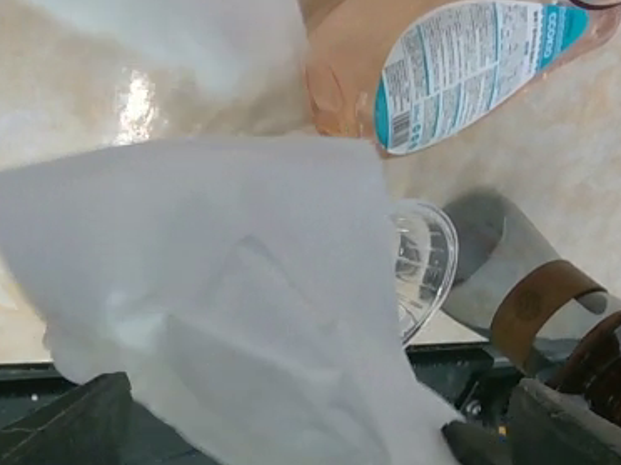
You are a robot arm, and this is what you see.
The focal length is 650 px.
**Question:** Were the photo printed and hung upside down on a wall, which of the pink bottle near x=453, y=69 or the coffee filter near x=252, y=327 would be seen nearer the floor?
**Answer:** The pink bottle.

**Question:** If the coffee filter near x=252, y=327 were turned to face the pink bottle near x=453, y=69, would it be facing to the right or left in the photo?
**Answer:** Right.

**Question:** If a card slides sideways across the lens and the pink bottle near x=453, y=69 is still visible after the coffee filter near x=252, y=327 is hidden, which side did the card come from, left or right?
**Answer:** Left.

